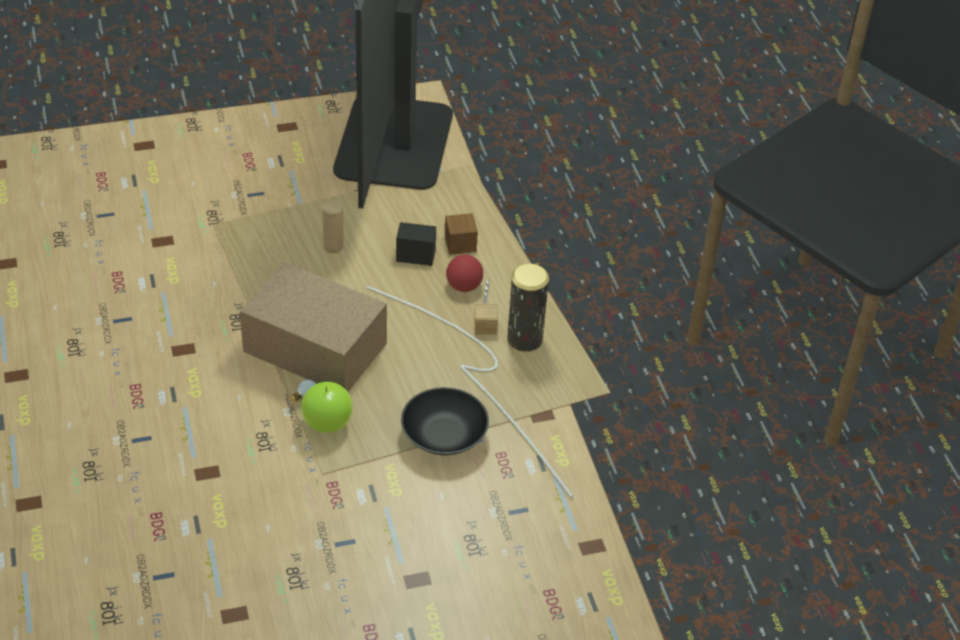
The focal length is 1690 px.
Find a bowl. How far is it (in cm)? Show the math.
Position in the image: (444, 420)
Edges: (401, 421), (488, 421)
Span in pixels = 488 - 401 = 87 px
Real span ≈ 12.0 cm
Depth = focal length * real span / span in pixels = 1690 * 12.0 / 87 = 233.1 cm
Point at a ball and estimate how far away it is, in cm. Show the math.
Position in the image: (464, 273)
Edges: (446, 273), (483, 273)
Span in pixels = 483 - 446 = 37 px
Real span ≈ 5.5 cm
Depth = focal length * real span / span in pixels = 1690 * 5.5 / 37 = 251.2 cm
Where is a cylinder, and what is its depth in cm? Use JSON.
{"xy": [333, 226], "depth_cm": 255.4}
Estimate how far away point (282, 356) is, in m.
2.400
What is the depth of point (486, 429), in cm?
231.6
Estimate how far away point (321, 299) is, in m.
2.403
